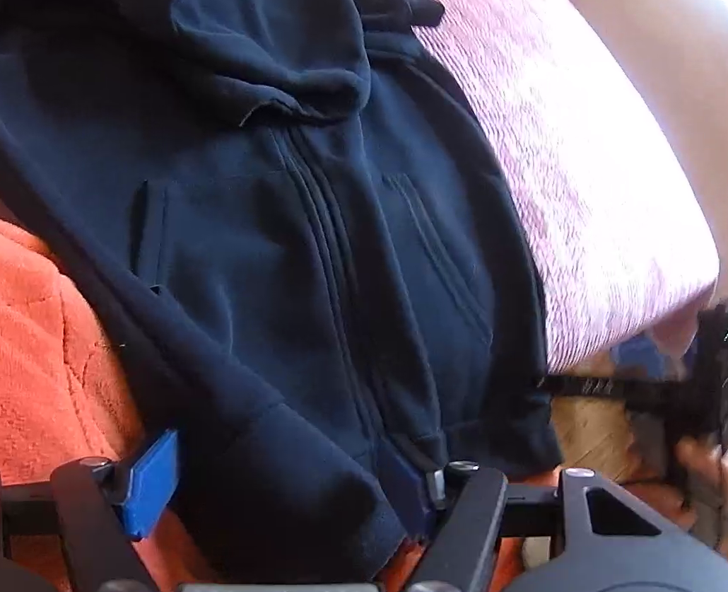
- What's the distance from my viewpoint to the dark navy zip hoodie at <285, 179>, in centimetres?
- 36.7 cm
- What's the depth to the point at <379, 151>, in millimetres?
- 457 mm
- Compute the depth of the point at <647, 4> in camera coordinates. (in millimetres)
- 1646 mm
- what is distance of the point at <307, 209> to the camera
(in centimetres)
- 36.9 cm
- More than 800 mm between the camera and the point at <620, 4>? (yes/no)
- yes
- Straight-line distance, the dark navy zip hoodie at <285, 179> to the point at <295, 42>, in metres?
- 0.138 m
